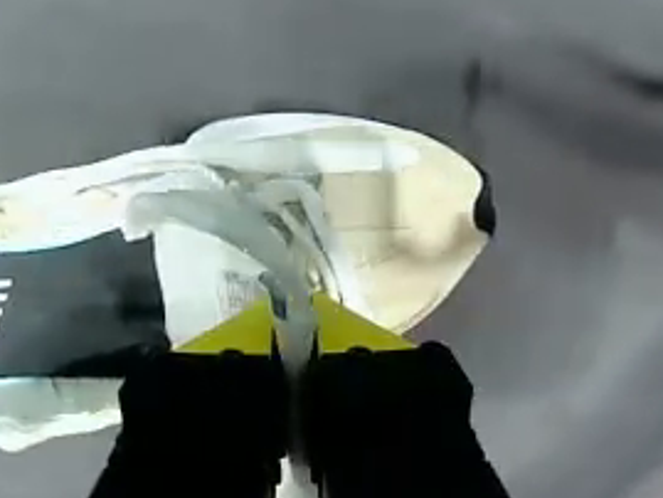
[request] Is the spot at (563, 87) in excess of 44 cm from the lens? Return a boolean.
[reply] False
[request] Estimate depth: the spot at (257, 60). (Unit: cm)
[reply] Its depth is about 21.7 cm.
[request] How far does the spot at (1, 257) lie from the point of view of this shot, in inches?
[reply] Roughly 7.4 in.
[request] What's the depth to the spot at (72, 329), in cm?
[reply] Approximately 19.6 cm.
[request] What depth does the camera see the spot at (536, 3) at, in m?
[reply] 0.230 m or so.
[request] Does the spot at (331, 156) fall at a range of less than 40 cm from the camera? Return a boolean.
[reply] True
